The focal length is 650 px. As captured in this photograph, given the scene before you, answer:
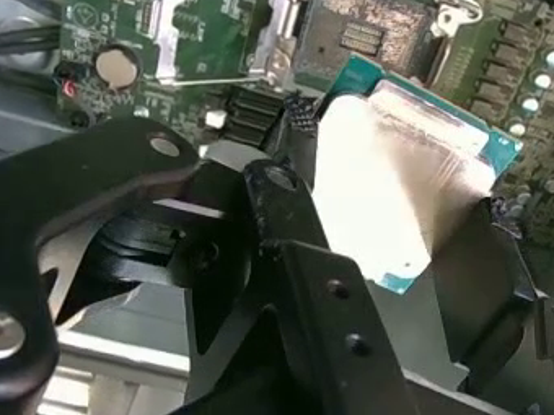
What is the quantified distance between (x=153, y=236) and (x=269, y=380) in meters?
0.038

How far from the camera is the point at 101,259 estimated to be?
4.13 inches

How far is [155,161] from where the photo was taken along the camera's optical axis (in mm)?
102

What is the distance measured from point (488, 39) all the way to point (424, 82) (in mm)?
37

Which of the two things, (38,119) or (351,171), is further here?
(38,119)

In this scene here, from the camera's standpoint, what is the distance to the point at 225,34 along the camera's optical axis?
0.324 metres

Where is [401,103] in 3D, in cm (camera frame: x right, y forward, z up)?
(2.7, 14.0, 2.3)

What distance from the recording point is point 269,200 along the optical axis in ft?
0.353

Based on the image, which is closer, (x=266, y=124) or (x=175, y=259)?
(x=175, y=259)

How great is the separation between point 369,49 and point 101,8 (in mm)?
131

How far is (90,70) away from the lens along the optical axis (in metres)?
0.342

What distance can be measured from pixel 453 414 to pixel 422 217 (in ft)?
0.210

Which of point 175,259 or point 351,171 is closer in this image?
point 175,259

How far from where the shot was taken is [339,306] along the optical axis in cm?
8.2

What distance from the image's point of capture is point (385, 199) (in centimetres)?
13.9

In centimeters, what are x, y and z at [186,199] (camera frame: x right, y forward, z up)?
(-1.4, 10.8, 0.1)

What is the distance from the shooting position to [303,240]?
9.8 cm

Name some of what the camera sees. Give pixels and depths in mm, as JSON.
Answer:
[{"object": "cpu cover", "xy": [215, 15], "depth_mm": 318}]
